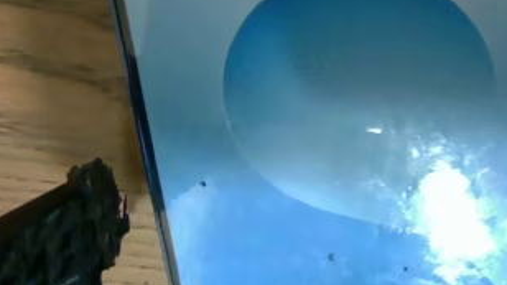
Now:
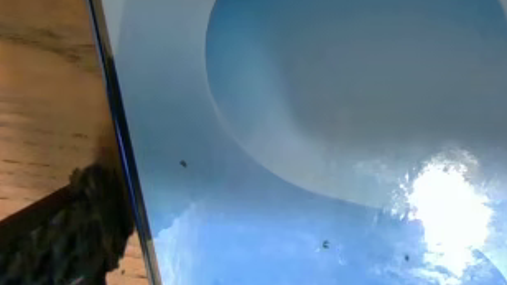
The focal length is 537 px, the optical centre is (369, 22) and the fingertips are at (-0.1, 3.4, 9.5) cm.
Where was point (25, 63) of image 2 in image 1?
[62, 94]
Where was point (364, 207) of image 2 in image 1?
[365, 222]
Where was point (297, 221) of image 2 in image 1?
[303, 236]
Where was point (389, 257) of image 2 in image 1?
[389, 268]
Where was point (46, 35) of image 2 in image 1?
[82, 69]
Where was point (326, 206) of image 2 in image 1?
[331, 222]
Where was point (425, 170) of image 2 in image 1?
[420, 188]
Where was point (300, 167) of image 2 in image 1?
[305, 185]
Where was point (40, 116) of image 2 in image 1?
[74, 141]
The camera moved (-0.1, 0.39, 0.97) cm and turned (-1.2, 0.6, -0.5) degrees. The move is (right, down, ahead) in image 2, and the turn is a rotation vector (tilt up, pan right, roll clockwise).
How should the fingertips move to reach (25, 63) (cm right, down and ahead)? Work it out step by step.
In image 1: (62, 94)
Lens distortion: small
With the camera's turn undone = (62, 94) rotated by (1.2, -0.6, 0.5) degrees = (55, 80)
Disparity in x = 55 − 25 = 30 px
Pixels from centre = 55 − 369 = -314 px
Depth = (focal length × move right − pixels from centre × move ahead) ÷ disparity = (537 × (-0.1) − (-314) × 0.97) ÷ 30 = (-53.7 − (-304.58)) ÷ 30 = 250.88 ÷ 30 = 8.4 cm
Right of the camera = (x − centre x) × depth ÷ focal length = (25 − 369) × 8.4 ÷ 537 = -5.4 cm
Down from the camera = (y − centre y) × depth ÷ focal length = (63 − 22) × 8.4 ÷ 537 = 0.6 cm
Offset = (right, down, depth) − fingertips = (-5.4, 0.6, 8.4) − (-0.1, 3.4, 9.5) = (-5.3, -2.8, -1.1) cm
Between the fingers? no
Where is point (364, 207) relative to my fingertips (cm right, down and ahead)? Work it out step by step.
In image 1: (365, 222)
Lens distortion: small
With the camera's turn undone = (365, 222) rotated by (1.2, -0.6, 0.5) degrees = (358, 209)
Disparity in x = 358 − 364 = -6 px, too small to triangulate
Depth ≈ 8.5 cm
Right of the camera = (x − centre x) × depth ÷ focal length = (364 − 369) × 8.5 ÷ 537 = -0.1 cm
Down from the camera = (y − centre y) × depth ÷ focal length = (207 − 22) × 8.5 ÷ 537 = 2.9 cm
Offset = (right, down, depth) − fingertips = (-0.1, 2.9, 8.5) − (-0.1, 3.4, 9.5) = (0.0, -0.5, -1.0) cm
Between the fingers? yes
